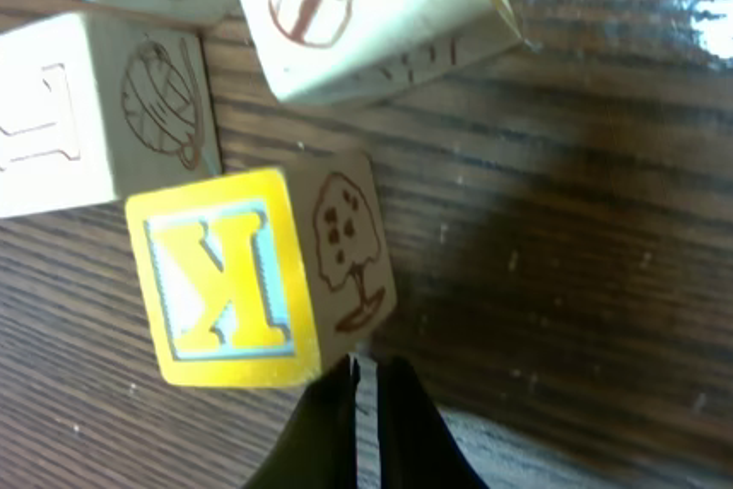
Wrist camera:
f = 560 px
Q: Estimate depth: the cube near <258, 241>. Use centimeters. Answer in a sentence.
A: The cube near <258, 241> sits 8 centimeters from the camera.
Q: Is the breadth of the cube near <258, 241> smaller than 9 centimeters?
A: Yes.
